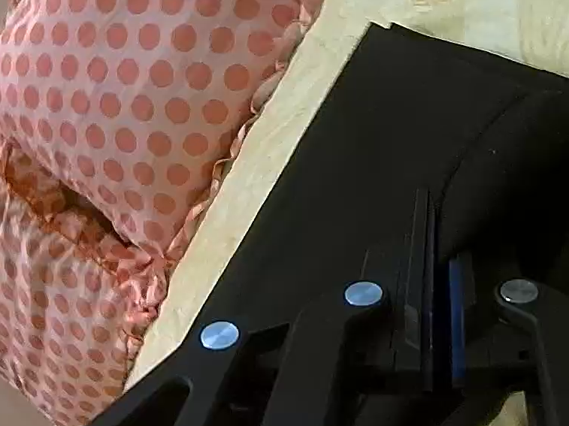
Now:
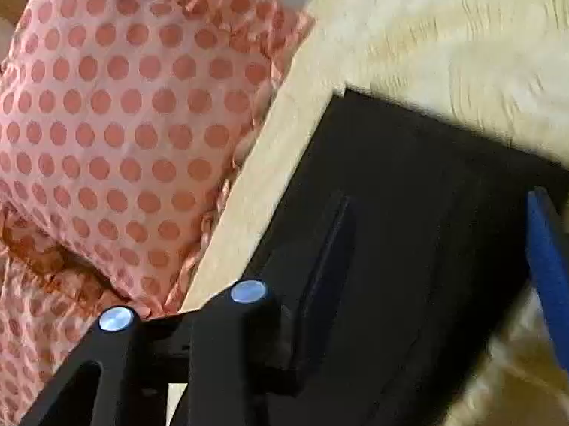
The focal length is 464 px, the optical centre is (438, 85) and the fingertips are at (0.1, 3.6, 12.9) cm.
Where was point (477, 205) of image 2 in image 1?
[555, 151]
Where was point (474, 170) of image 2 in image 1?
[553, 112]
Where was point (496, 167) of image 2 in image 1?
out of view
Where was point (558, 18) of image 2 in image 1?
out of view
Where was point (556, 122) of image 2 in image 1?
out of view
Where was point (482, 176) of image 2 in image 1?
[564, 118]
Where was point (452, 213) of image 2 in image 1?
[530, 158]
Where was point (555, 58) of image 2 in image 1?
out of view
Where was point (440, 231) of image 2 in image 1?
[512, 178]
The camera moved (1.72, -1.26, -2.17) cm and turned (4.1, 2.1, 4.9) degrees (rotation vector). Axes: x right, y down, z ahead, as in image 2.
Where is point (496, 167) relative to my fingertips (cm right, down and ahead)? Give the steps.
In image 1: out of view, so can't triangulate
Depth by eye ≈ 13.9 cm
Right of the camera = (x − centre x) × depth ÷ focal length = (496 − 438) × 13.9 ÷ 464 = 1.7 cm
Down from the camera = (y − centre y) × depth ÷ focal length = (167 − 85) × 13.9 ÷ 464 = 2.5 cm
From the fingertips = (right, down, depth) − fingertips = (1.7, 2.5, 13.9) − (0.1, 3.6, 12.9) = (1.6, -1.1, 1.0) cm
Between the fingers? maybe
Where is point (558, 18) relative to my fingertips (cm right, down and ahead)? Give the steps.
In image 1: out of view, so can't triangulate
Depth by eye ≈ 16.0 cm
Right of the camera = (x − centre x) × depth ÷ focal length = (558 − 438) × 16.0 ÷ 464 = 4.1 cm
Down from the camera = (y − centre y) × depth ÷ focal length = (18 − 85) × 16.0 ÷ 464 = -2.3 cm
From the fingertips = (right, down, depth) − fingertips = (4.1, -2.3, 16.0) − (0.1, 3.6, 12.9) = (4.0, -5.9, 3.1) cm
Between the fingers? no
